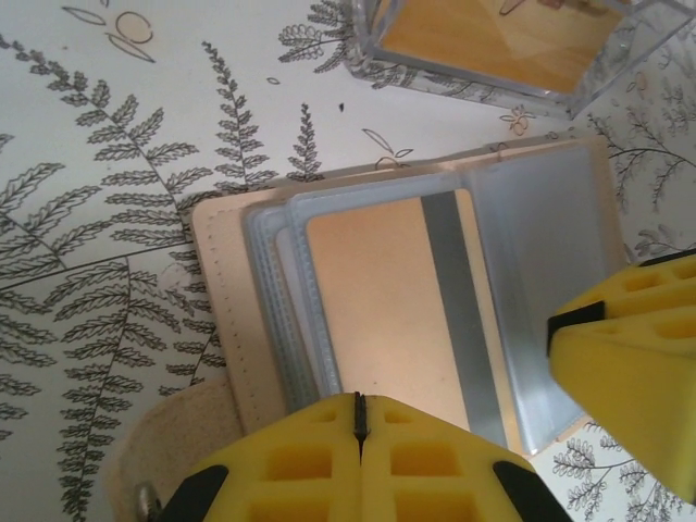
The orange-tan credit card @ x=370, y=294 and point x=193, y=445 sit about 2.2 inches from each other.
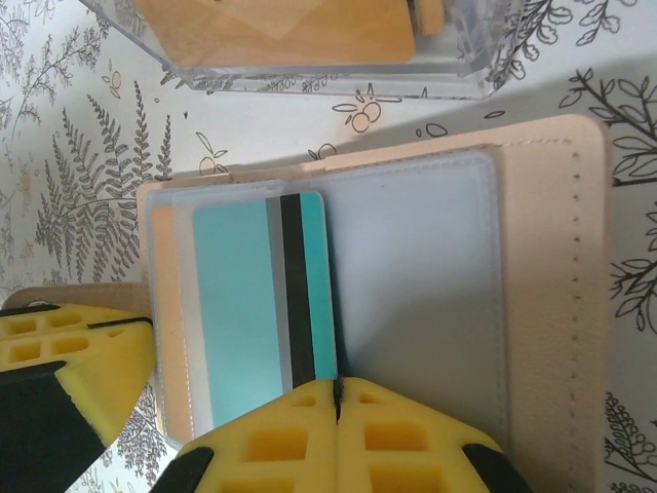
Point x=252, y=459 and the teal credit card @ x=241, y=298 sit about 2.1 inches from each other.
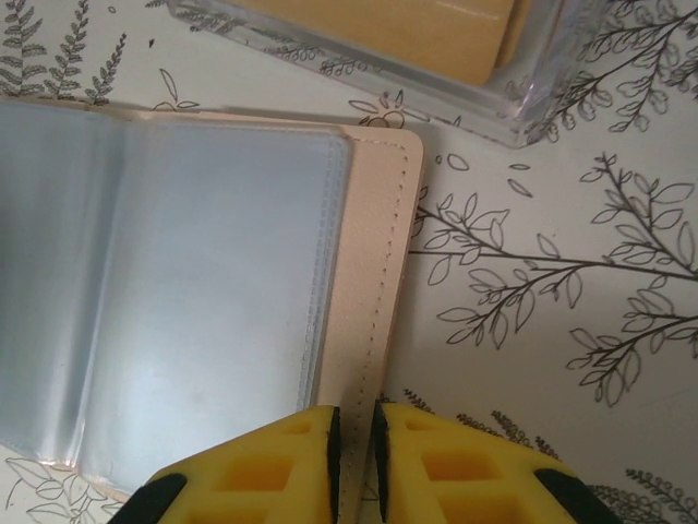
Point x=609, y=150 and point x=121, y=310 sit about 4.8 inches from each other.
